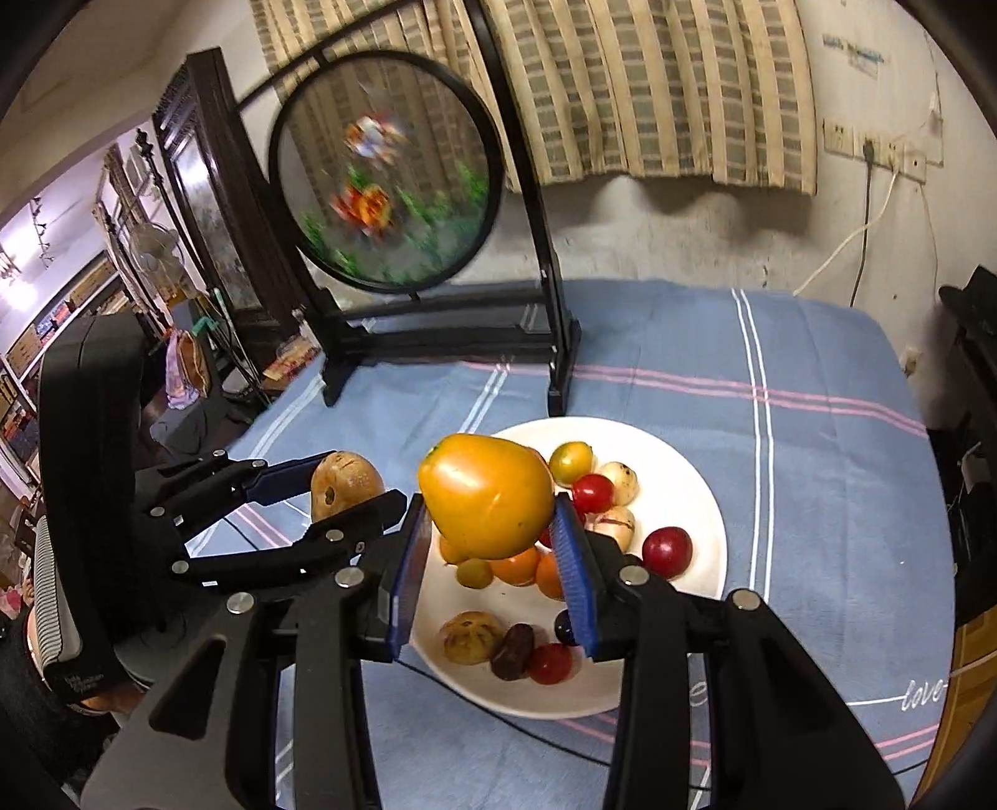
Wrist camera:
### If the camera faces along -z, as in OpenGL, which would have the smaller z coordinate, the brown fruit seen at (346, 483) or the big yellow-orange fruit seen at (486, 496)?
The brown fruit

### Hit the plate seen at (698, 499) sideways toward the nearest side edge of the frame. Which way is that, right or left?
Right

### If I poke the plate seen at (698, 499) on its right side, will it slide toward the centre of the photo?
Yes

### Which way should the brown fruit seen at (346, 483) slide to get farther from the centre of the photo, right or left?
Left

